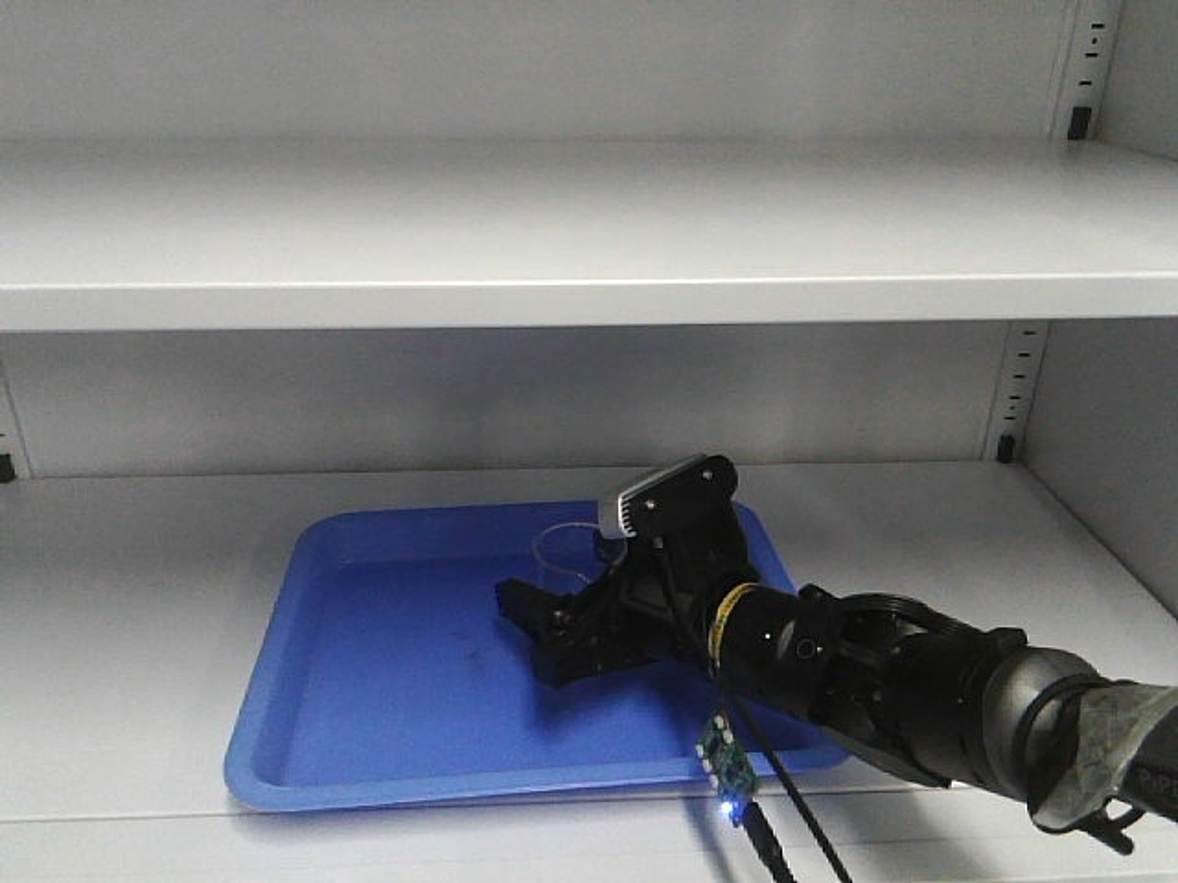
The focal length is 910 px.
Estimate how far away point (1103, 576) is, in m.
0.660
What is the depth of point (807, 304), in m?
0.368
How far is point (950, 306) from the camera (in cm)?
37.4
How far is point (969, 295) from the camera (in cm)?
37.2
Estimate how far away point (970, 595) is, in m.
0.642
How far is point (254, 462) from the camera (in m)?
0.794
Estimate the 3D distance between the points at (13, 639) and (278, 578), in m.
0.166
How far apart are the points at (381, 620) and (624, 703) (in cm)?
17.6
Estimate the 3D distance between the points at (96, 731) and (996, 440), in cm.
72.8
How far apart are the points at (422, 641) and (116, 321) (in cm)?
29.9
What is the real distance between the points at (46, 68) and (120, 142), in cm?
6.5
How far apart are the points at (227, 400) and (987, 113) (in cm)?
65.5
